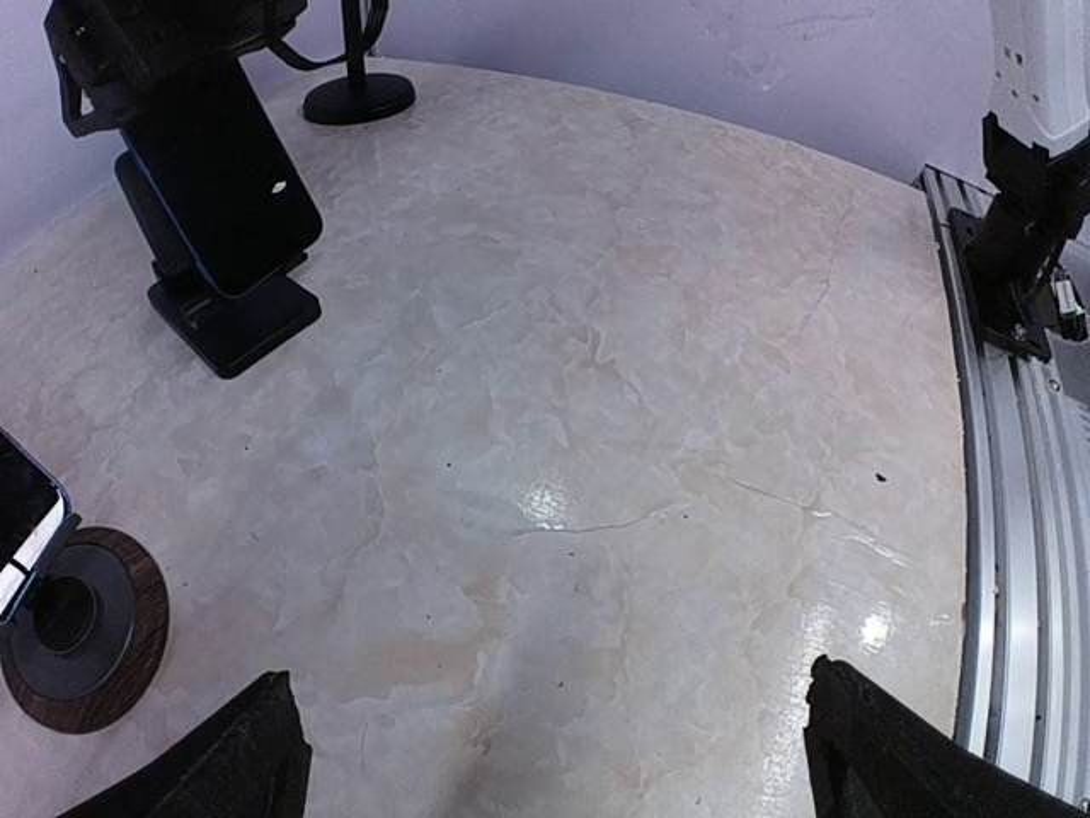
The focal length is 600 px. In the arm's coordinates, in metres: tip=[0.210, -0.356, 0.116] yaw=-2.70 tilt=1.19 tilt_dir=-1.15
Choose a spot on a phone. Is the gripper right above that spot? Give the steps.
Phone: pixel (230, 172)
Spot straight below the gripper: (538, 780)
Offset right in the image ≈ -0.151 m
Offset up in the image ≈ 0.226 m
Image right, in the arm's axes = (cos(yaw), sin(yaw)) = (cos(-2.70), sin(-2.70)) = (-0.904, -0.427)
Image up, in the arm's axes = (-sin(yaw), cos(yaw)) = (0.427, -0.904)
Move = offset right * image right + offset up * image up = -0.151 * (-0.904, -0.427) + 0.226 * (0.427, -0.904) = (0.233, -0.140) m
New position = tip + move = (0.210, -0.356) + (0.233, -0.140) = (0.443, -0.496) m
Distance to move = sqrt(0.233^2 + (-0.140)^2) = 0.272 m
Lined up (within 0.02 m)? 0.272 >= 0.02, so no
